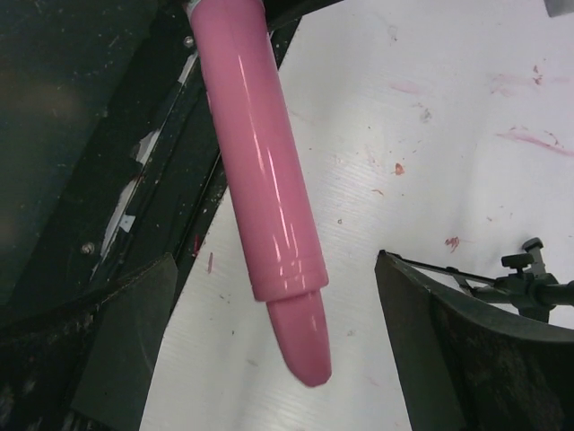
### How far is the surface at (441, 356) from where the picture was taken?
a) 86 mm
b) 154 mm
a

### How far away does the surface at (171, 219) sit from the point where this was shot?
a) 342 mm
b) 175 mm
a

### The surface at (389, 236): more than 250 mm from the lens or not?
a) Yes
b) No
a

